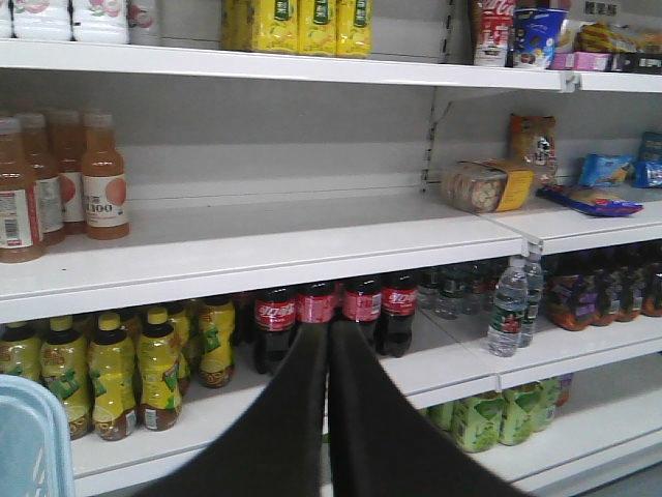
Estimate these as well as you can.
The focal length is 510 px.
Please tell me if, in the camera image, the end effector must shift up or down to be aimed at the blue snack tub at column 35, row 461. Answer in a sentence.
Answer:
For the jaws to point directly at the blue snack tub at column 35, row 461, the camera frame direction is down.
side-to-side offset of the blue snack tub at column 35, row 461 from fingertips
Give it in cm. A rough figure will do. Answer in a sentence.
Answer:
Lining my fingers up with the blue snack tub at column 35, row 461 takes a sideways move of 19 centimetres to the left.
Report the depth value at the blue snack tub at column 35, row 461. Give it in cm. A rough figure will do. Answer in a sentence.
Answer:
Measured from the camera, the blue snack tub at column 35, row 461 is 34 centimetres away.
